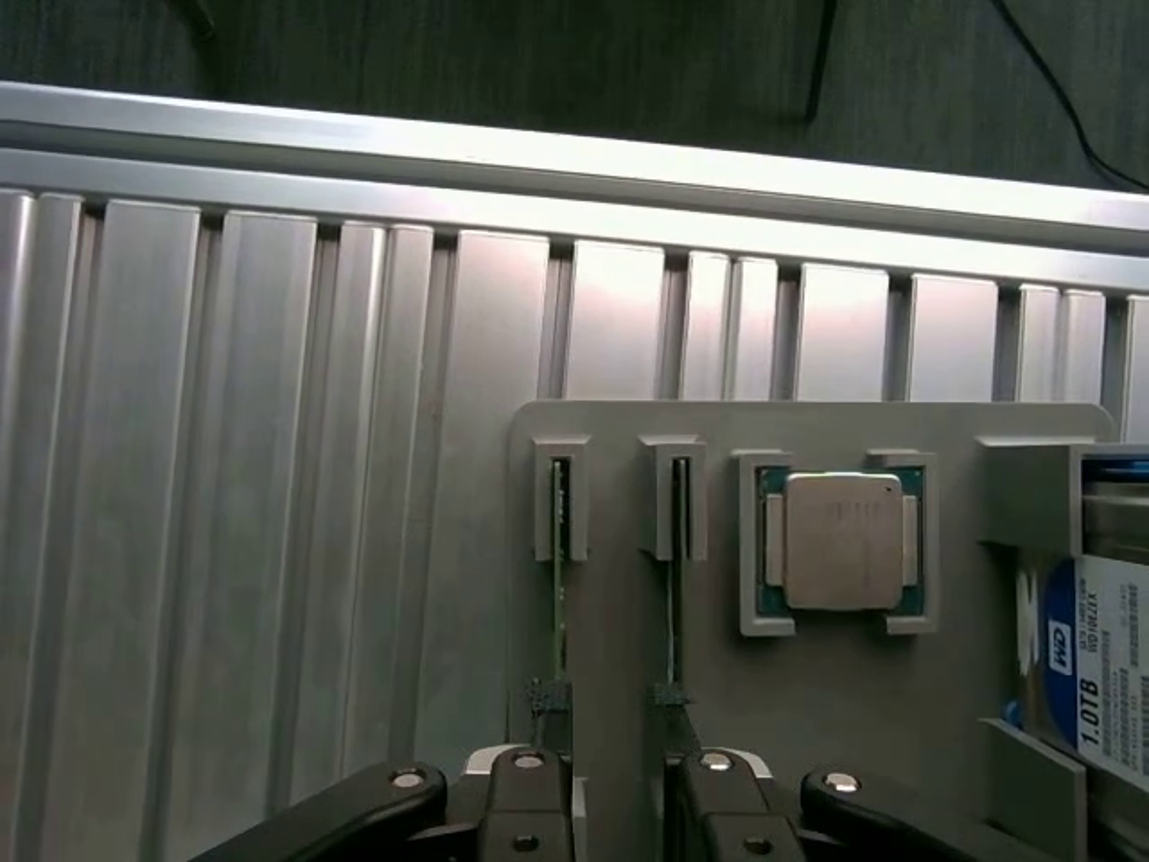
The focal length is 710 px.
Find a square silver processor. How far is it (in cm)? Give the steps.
Pixel: (844, 516)
Opposite edges: (843, 473), (843, 609)
Apparent size = 609 - 473 = 136 px
Physical size ≈ 4.3 cm
Distance = focal length × physical size / apparent size = 710 × 4.3 / 136 = 22.4 cm
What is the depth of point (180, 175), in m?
0.24
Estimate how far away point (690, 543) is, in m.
0.21
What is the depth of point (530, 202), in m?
0.24
